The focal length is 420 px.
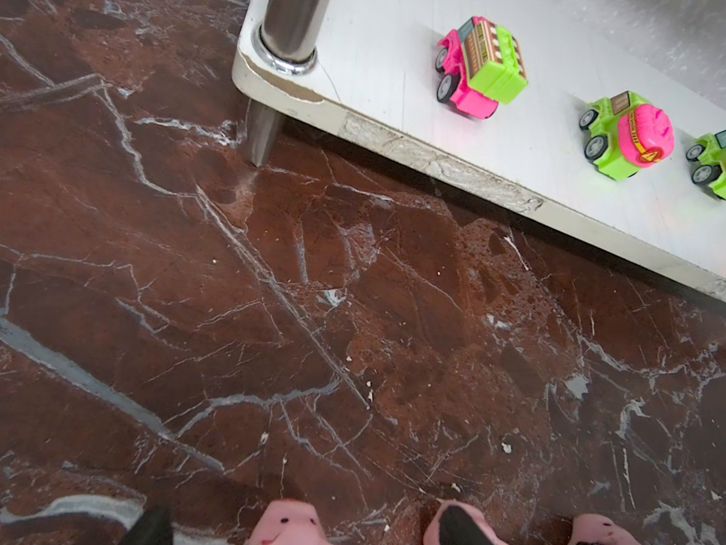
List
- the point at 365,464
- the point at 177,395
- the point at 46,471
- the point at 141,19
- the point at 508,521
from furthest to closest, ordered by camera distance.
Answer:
the point at 141,19 → the point at 508,521 → the point at 365,464 → the point at 177,395 → the point at 46,471

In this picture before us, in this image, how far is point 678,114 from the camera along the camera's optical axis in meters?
0.375

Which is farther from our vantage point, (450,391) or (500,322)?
(500,322)

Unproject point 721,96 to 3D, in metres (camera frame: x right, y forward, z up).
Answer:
(0.439, 0.591, 0.202)

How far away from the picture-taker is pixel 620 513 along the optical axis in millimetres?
257

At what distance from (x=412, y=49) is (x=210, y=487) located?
9.01 inches

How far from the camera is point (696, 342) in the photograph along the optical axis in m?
0.370

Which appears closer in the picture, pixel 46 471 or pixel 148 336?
pixel 46 471

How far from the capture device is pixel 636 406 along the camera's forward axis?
0.995 ft

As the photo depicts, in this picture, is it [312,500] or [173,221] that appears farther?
[173,221]

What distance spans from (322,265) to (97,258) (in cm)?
11.3

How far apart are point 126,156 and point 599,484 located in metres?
0.317

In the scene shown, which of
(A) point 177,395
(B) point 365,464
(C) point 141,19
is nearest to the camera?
(A) point 177,395

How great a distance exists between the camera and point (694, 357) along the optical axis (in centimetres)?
36.0

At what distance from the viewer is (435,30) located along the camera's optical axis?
10.20 inches

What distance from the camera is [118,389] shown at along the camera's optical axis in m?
0.160

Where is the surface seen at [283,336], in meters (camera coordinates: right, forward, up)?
(-0.041, 0.204, -0.030)

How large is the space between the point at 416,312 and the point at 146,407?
0.152 metres

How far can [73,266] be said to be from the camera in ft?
0.559

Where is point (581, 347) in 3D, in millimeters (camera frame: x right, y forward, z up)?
(146, 304, -49)

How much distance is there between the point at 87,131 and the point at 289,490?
7.56 inches

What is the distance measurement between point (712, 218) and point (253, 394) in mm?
327

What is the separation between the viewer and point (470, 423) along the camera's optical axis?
23.5 centimetres
